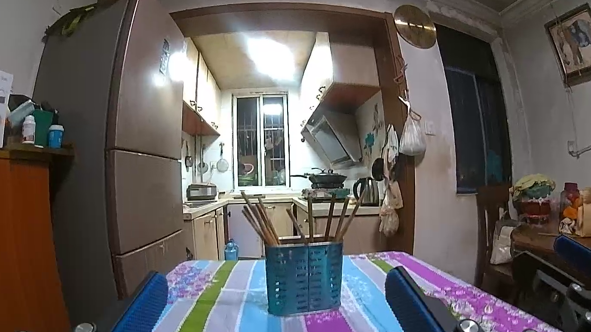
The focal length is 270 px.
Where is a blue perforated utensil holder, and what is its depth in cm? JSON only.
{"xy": [302, 274], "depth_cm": 46.1}
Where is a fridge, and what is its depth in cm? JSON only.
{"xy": [116, 206], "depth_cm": 73.0}
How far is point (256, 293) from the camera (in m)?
0.57
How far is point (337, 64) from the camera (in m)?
1.64
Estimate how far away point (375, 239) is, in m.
1.70
